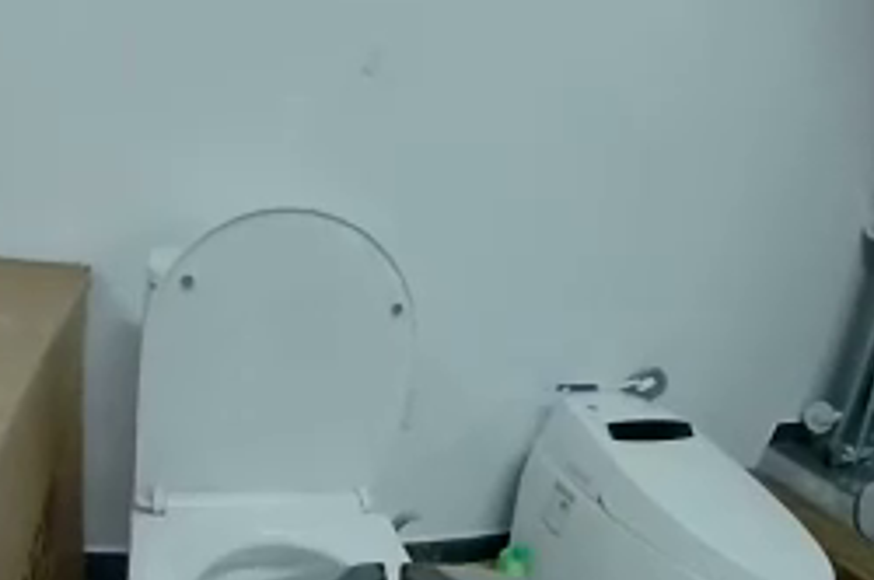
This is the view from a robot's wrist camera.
Input: the lid @ (x=281, y=333), width
Output: 0.350 metres.
Input: Estimate the camera's range to the lid @ (x=281, y=333).
Output: 0.654 metres.
